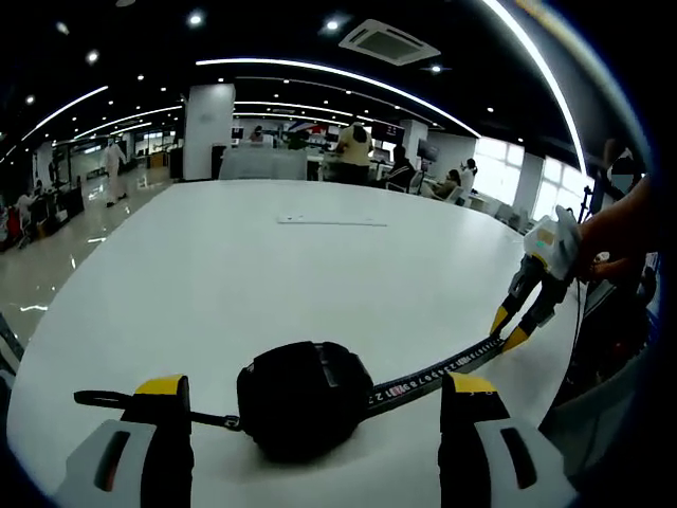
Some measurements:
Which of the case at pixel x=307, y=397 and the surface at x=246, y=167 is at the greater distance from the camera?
The surface at x=246, y=167
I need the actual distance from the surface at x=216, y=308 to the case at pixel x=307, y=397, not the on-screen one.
Around 18.8 cm
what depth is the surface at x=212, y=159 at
Around 405.9 cm
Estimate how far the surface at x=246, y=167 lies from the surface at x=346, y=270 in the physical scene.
Around 100.3 cm
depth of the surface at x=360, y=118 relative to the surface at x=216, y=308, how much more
Around 495.0 cm
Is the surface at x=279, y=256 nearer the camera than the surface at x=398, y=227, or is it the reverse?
The surface at x=279, y=256
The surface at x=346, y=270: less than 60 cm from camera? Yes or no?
Yes
